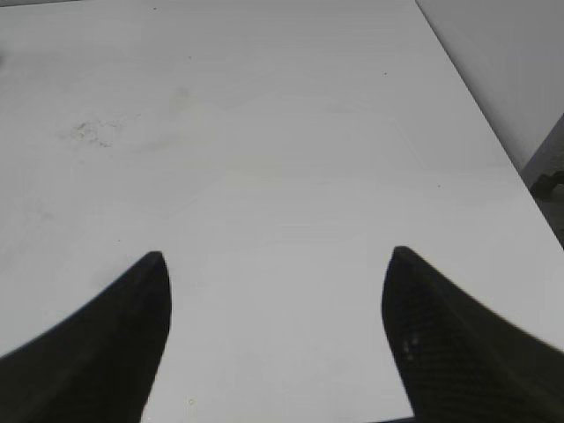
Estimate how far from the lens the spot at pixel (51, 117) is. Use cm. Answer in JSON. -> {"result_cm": 46.9}
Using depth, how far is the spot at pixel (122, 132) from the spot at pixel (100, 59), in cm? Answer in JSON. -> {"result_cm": 13.3}
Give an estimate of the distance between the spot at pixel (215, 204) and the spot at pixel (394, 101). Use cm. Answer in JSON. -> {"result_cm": 23.7}
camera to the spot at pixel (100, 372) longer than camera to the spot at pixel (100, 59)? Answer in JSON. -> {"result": false}
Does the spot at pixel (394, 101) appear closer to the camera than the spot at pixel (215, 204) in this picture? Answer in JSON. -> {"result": false}
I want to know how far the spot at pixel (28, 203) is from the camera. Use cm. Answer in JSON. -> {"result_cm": 40.3}
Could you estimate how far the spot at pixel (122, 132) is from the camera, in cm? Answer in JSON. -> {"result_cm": 45.7}
